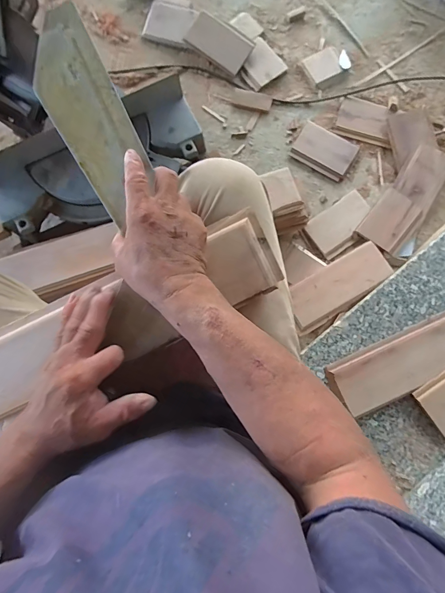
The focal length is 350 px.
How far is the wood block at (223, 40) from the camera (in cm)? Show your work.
Opposite edges: (192, 23), (245, 61)
Real size ≈ 15.6 cm
Size in the image = √((245 - 192)² + (61 - 23)²) = 65 px
Distance from the camera = focal length × real size / size in the image = 350 × 15.6 / 65 = 84.0 cm
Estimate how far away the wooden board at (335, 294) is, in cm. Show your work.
Opposite edges: (294, 316), (386, 261)
Real size ≈ 22.6 cm
Size in the image = √((386 - 294)² + (316 - 261)²) = 107 px
Distance from the camera = focal length × real size / size in the image = 350 × 22.6 / 107 = 73.9 cm
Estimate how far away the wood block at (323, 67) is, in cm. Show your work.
Opposite edges: (303, 71), (338, 54)
Real size ≈ 9.4 cm
Size in the image = √((338 - 303)² + (71 - 54)²) = 39 px
Distance from the camera = focal length × real size / size in the image = 350 × 9.4 / 39 = 84.4 cm
